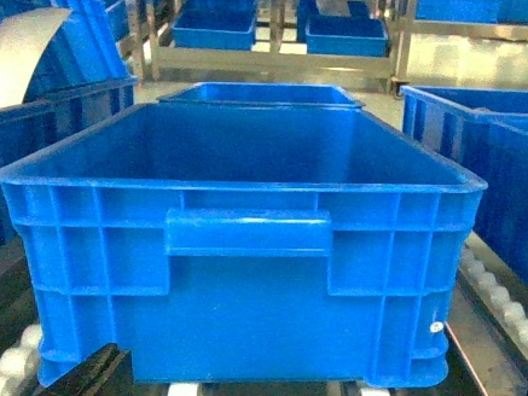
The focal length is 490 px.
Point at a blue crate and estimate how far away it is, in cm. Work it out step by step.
Location: (237, 231)
Edges: (24, 243), (460, 245)
Apparent size = sqrt((460 - 24)**2 + (245 - 243)**2) = 436 px
Actual size ~ 29.0 cm
Distance = focal length * actual size / apparent size = 490 * 29.0 / 436 = 32.6 cm
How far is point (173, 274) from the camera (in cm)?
32.3
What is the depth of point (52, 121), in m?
0.687
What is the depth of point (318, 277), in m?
0.331
